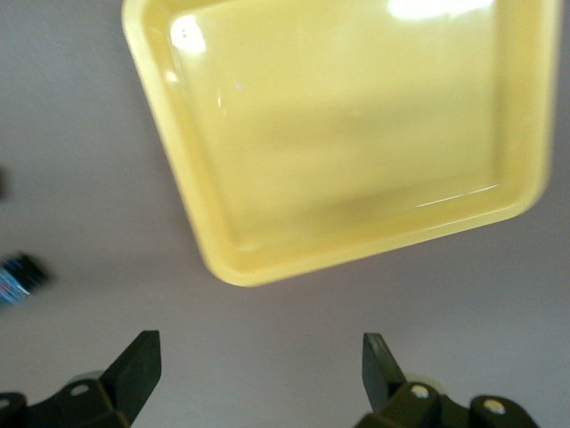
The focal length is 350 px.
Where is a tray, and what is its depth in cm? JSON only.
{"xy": [335, 131], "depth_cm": 31.4}
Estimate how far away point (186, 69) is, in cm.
28.1
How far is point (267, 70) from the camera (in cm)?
28.9
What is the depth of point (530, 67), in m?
0.299
